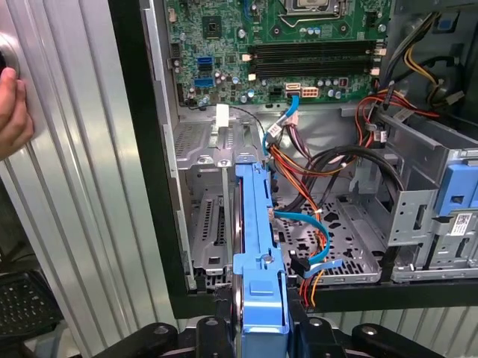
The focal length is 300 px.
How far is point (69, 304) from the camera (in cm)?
53.8
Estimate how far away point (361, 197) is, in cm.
42.7
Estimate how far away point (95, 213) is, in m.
0.452
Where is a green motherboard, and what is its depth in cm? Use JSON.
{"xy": [243, 51], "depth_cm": 33.6}
